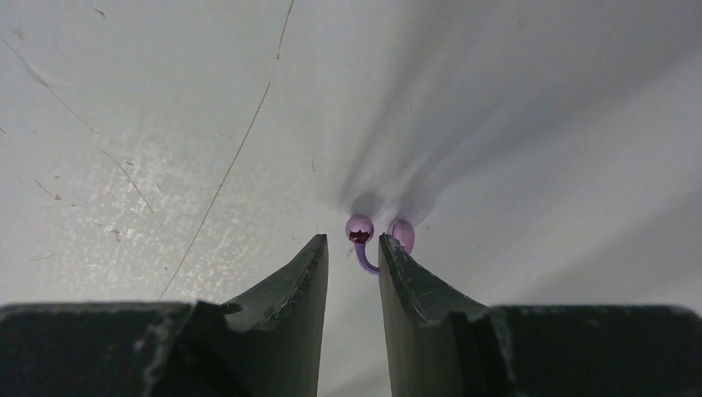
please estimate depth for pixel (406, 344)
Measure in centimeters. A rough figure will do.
7 centimeters
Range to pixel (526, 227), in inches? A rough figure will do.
7 inches
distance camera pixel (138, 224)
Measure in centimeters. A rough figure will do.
15 centimeters
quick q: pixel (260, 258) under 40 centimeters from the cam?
Yes
